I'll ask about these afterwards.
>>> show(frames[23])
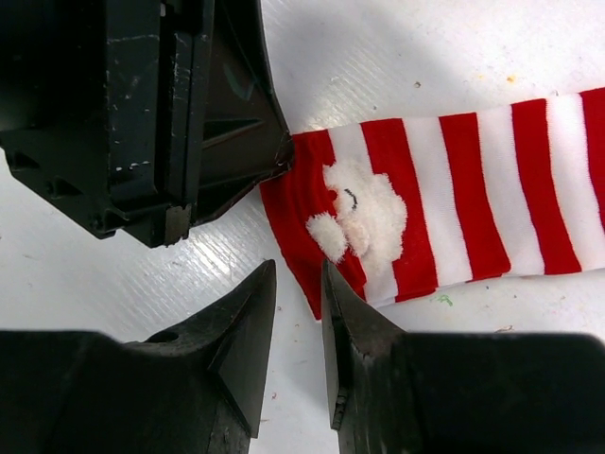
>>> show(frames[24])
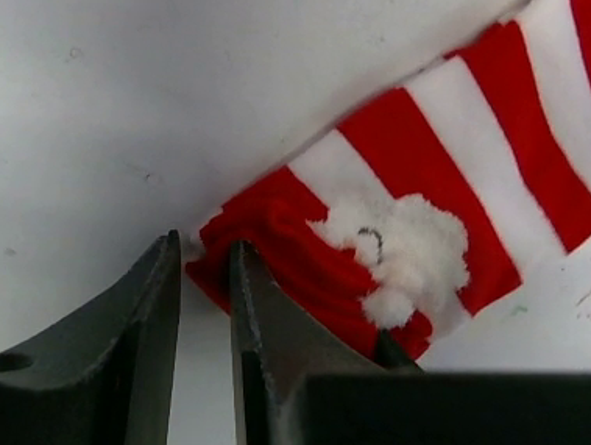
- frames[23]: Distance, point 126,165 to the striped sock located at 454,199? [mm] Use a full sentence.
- Between point 126,165 and the striped sock located at 454,199, the distance is 138 mm.
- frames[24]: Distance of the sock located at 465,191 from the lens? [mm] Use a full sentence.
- By my estimate, the sock located at 465,191 is 176 mm from the camera.
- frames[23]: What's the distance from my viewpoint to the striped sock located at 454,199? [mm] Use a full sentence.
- The scene depth at the striped sock located at 454,199 is 167 mm.
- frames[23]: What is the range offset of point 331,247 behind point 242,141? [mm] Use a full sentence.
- Point 331,247 is farther from the camera than point 242,141 by 34 mm.
